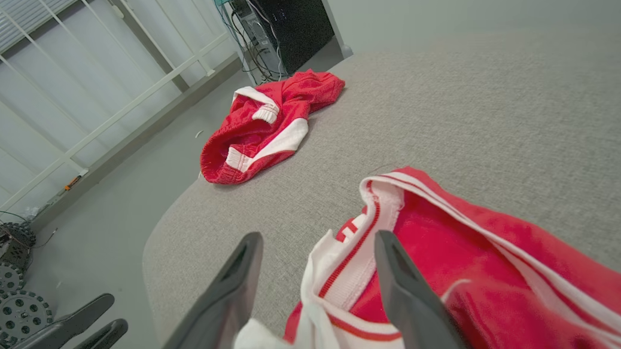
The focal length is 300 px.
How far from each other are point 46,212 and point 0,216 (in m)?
0.220

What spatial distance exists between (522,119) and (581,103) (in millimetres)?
34

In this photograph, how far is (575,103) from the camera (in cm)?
19.2

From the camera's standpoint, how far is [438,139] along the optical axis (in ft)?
0.744

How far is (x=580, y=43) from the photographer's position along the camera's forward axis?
250 mm

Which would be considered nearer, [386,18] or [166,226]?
[166,226]

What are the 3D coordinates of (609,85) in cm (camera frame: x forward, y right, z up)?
(19.1, 19.6, 5.9)

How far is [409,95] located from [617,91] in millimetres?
154

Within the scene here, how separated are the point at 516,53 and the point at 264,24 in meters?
1.555

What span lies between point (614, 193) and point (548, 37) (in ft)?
0.700

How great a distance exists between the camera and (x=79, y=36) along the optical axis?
1.663 m

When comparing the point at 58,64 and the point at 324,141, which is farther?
the point at 58,64

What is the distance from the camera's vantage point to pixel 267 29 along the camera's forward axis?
164.2 cm

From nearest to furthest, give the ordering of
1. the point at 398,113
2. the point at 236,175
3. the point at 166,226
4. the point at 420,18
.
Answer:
1. the point at 398,113
2. the point at 236,175
3. the point at 166,226
4. the point at 420,18

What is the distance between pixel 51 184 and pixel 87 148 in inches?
11.89

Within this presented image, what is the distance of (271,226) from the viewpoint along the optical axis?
25.0cm

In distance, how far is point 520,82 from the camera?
236mm

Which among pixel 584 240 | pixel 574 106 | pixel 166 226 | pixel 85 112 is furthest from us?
pixel 85 112

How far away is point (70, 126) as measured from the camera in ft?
5.765

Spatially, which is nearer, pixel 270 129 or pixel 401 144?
pixel 401 144

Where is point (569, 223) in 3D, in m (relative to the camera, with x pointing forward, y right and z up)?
(0.135, 0.124, -0.023)

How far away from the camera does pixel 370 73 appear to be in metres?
0.401

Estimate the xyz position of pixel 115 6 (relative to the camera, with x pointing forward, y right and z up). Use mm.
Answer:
(1698, -1057, 908)
